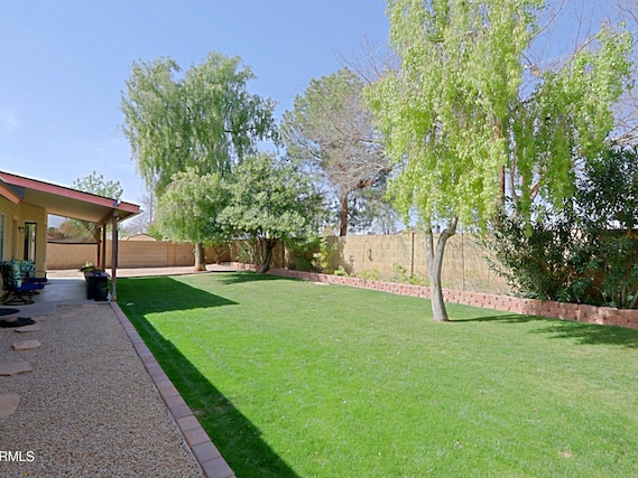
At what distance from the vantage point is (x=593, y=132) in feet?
20.3

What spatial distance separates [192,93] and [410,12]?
17265 millimetres

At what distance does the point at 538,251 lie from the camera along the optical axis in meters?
9.02

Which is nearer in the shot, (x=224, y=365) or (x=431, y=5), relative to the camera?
(x=224, y=365)

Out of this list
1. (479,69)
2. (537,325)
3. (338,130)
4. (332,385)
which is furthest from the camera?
(338,130)

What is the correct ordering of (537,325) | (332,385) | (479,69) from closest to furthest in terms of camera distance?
(332,385)
(479,69)
(537,325)

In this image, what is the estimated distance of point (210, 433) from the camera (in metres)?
3.17

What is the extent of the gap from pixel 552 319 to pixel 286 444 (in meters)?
7.83

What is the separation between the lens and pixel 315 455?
113 inches

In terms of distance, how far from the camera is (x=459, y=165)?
21.2 ft

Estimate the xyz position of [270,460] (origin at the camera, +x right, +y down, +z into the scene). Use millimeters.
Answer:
(-363, 1665, 2798)

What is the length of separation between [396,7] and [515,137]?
3407 mm

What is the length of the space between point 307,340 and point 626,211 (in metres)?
6.87

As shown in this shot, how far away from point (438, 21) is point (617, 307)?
22.8 feet

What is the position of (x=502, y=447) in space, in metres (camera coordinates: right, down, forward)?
(1.47, 1.67, 3.01)

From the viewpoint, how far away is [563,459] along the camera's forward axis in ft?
9.41

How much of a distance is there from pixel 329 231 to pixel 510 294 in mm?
10117

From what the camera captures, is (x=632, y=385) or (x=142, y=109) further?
(x=142, y=109)

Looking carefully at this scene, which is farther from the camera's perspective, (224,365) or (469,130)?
(469,130)

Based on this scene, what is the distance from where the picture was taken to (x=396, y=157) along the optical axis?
7091 millimetres

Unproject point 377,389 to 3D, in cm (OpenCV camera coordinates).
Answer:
(65, 167, 416)

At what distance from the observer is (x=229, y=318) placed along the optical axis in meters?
7.98

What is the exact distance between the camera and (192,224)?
17.0 meters
